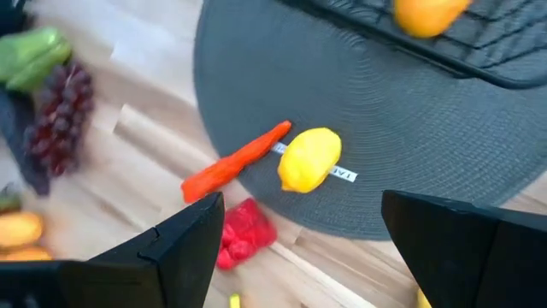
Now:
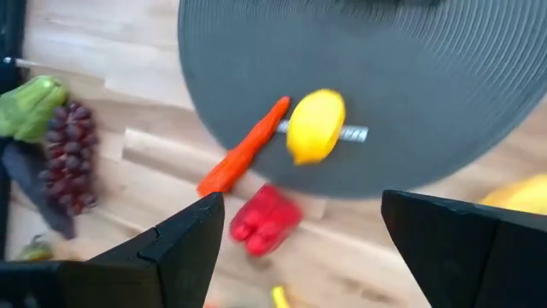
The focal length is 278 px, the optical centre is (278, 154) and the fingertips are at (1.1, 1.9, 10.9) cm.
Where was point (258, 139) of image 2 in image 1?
[252, 155]
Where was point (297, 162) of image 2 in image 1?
[285, 187]
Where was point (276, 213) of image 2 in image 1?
[253, 228]
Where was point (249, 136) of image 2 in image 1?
[244, 149]
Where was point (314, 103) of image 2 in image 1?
[313, 139]
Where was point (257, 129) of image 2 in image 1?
[254, 145]
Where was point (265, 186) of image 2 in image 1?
[248, 200]
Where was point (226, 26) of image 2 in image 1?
[247, 36]
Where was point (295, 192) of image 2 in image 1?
[275, 213]
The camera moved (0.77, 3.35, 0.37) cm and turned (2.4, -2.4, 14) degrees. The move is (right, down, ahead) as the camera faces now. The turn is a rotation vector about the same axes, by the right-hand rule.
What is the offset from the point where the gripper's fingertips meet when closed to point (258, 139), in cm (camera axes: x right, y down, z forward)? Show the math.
In image 1: (252, 155)
Lens distortion: small
Corrected for the turn = (252, 155) rotated by (-2.4, 2.4, -14) degrees = (266, 171)
Disparity in y = 171 − 139 = 32 px
Pixels from centre = 171 − 154 = 17 px
Depth = (focal length × move down − pixels from centre × move ahead) ÷ disparity = (278 × 3.35 − 17 × 0.37) ÷ 32 = (931.3 − 6.29) ÷ 32 = 925.01 ÷ 32 = 28.9 cm
Right of the camera = (x − centre x) × depth ÷ focal length = (258 − 278) × 28.9 ÷ 278 = -2.1 cm
Down from the camera = (y − centre y) × depth ÷ focal length = (139 − 154) × 28.9 ÷ 278 = -1.6 cm
Offset = (right, down, depth) − fingertips = (-2.1, -1.6, 28.9) − (1.1, 1.9, 10.9) = (-3.2, -3.5, 18.0) cm
Would the fingertips close on that exact spot? no
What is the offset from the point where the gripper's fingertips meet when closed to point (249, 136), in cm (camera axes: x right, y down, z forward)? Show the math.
In image 1: (244, 149)
Lens distortion: small
Corrected for the turn = (244, 149) rotated by (-2.4, 2.4, -14) degrees = (257, 167)
Disparity in y = 167 − 136 = 31 px
Pixels from centre = 167 − 154 = 13 px
Depth = (focal length × move down − pixels from centre × move ahead) ÷ disparity = (278 × 3.35 − 13 × 0.37) ÷ 31 = (931.3 − 4.81) ÷ 31 = 926.49 ÷ 31 = 29.9 cm
Right of the camera = (x − centre x) × depth ÷ focal length = (249 − 278) × 29.9 ÷ 278 = -3.1 cm
Down from the camera = (y − centre y) × depth ÷ focal length = (136 − 154) × 29.9 ÷ 278 = -1.9 cm
Offset = (right, down, depth) − fingertips = (-3.1, -1.9, 29.9) − (1.1, 1.9, 10.9) = (-4.2, -3.8, 19.0) cm
Would the fingertips close on that exact spot? no
